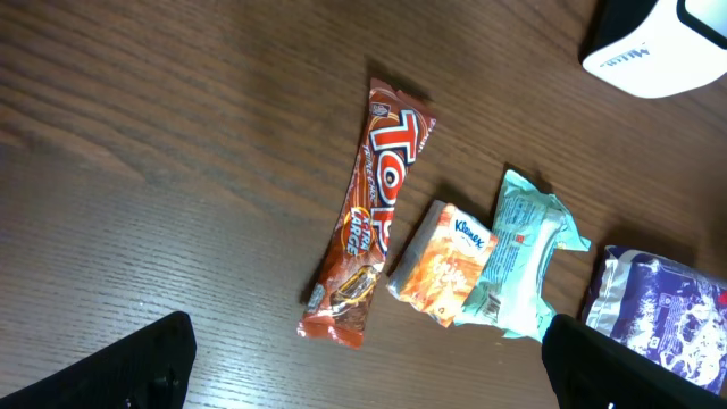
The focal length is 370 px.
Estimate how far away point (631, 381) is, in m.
0.066
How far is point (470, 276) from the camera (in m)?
0.252
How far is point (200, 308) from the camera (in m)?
0.238
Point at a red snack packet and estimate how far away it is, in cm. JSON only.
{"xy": [400, 124], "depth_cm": 22.6}
